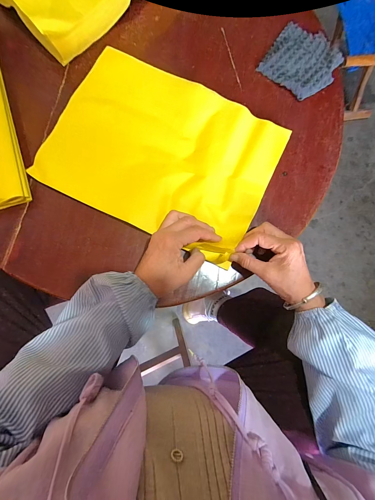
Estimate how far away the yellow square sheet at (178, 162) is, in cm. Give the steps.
Endpoints: (63, 110), (260, 204)
Real size ≈ 36.4 cm
Size in pixels = √((260 - 63)² + (204 - 110)²) = 218 px
Focal length ≈ 230 px
Distance = focal length · real size / size in pixels = 230 · 36.4 / 218 = 38.4 cm
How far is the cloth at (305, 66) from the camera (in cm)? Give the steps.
Endpoints: (274, 40), (333, 81)
Real size ≈ 13.2 cm
Size in pixels = √((333 - 274)² + (81 - 40)²) = 72 px
Distance = focal length · real size / size in pixels = 230 · 13.2 / 72 = 42.2 cm
